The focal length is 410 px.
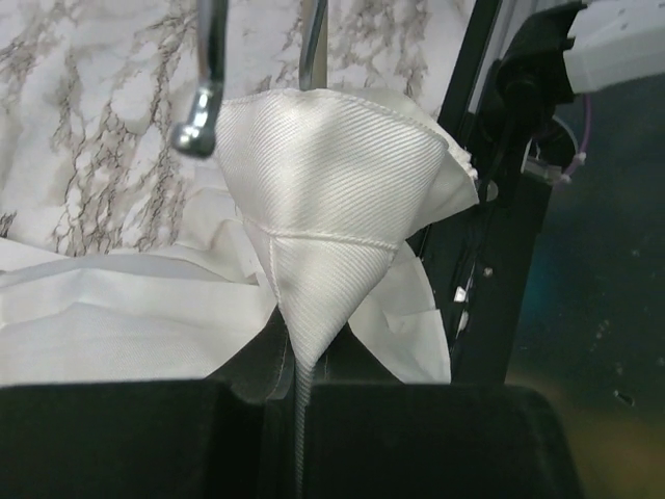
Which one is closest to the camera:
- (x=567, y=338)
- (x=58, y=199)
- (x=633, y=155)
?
(x=58, y=199)

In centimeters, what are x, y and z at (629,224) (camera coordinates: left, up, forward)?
(-36.0, 3.7, 49.2)

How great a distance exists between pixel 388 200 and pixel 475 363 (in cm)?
37.8

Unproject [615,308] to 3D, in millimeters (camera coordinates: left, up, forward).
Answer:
(-321, -61, 461)

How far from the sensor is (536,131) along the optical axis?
429mm

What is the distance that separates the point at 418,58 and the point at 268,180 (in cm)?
50.3

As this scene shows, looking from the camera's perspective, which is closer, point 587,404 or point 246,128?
point 246,128

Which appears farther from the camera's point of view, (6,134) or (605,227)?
(605,227)

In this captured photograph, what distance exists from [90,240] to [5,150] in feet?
0.449

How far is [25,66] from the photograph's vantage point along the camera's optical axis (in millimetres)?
447

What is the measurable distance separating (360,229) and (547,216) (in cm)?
46.1

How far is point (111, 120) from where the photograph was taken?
0.444m

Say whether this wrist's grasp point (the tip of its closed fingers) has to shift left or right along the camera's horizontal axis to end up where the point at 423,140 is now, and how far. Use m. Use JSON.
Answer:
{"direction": "right", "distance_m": 0.027}

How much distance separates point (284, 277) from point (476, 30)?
58.4 cm

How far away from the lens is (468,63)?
52.9 centimetres

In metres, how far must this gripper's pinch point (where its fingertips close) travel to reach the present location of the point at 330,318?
0.056

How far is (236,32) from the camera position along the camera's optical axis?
494mm

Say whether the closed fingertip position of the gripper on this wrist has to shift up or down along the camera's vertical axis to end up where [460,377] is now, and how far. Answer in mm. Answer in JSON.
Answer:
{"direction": "down", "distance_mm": 108}

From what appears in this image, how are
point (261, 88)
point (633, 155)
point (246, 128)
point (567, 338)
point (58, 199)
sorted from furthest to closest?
1. point (633, 155)
2. point (261, 88)
3. point (567, 338)
4. point (58, 199)
5. point (246, 128)

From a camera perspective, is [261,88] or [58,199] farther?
[261,88]

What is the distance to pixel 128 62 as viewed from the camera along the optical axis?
0.464 metres

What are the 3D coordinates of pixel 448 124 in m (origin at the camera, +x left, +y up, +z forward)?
(-0.140, 0.161, 0.501)

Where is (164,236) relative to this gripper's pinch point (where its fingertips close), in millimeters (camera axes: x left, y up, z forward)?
(169, 37, 268)

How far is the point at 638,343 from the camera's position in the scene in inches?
17.83

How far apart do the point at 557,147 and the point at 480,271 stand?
20.3 cm

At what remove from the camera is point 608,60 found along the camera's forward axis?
334mm

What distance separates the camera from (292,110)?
8.7 cm
